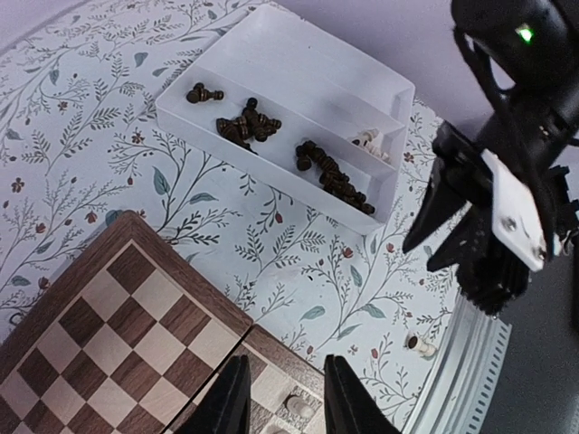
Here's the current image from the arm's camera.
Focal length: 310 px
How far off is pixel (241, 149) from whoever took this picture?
28.3 cm
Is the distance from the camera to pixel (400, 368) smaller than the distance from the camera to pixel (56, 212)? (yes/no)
No
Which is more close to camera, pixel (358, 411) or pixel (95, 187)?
Pixel (358, 411)
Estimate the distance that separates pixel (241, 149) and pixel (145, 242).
12.2 cm
